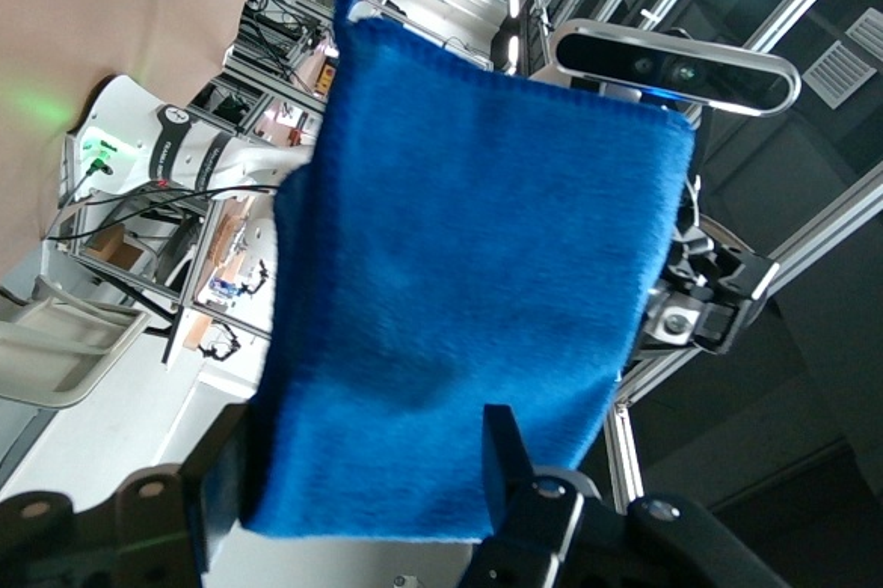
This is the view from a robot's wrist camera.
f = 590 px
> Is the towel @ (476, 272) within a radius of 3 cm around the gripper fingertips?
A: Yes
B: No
B: No
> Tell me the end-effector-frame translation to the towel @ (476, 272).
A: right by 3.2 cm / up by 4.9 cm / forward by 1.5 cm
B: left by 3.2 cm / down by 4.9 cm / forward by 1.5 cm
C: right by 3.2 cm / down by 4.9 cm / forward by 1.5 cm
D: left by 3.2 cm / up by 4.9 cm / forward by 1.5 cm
A: right by 3.2 cm / up by 4.9 cm / forward by 1.5 cm
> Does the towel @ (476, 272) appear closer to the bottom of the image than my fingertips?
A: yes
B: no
B: no
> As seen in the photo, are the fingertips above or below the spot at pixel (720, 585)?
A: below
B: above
B: above
